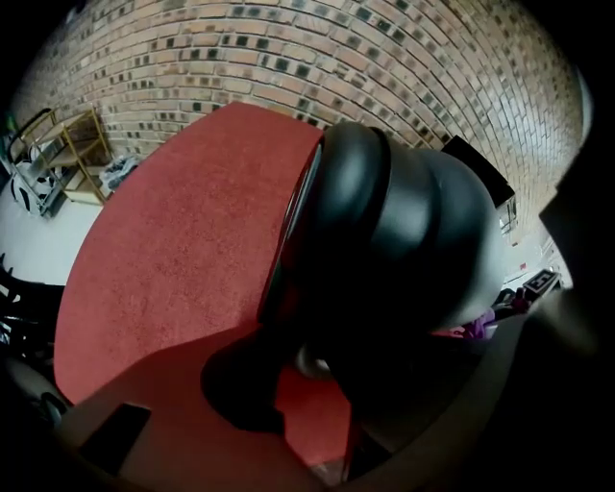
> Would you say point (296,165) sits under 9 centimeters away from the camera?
no
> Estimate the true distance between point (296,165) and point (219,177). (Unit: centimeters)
11.5 centimeters
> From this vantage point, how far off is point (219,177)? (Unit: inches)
5.9 inches
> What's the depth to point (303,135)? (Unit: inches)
11.0 inches
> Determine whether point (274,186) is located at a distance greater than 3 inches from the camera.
yes
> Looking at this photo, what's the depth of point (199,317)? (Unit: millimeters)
88 millimeters
